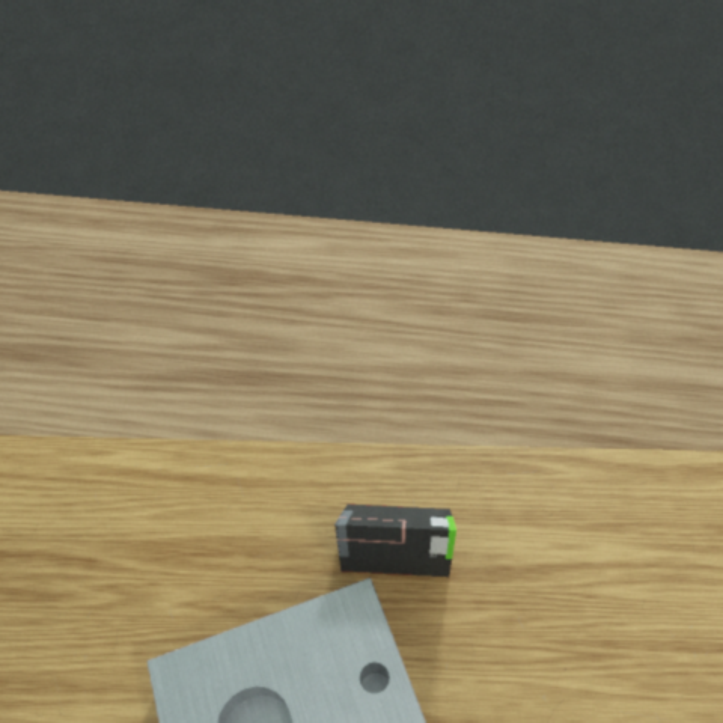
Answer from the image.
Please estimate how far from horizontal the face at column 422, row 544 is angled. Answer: About 90°.
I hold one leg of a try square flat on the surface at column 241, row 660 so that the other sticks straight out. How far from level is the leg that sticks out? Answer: About 90°.
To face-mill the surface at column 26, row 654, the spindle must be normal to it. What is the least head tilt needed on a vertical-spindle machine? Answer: About 0°.
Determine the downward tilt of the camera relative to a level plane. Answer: About 54°.
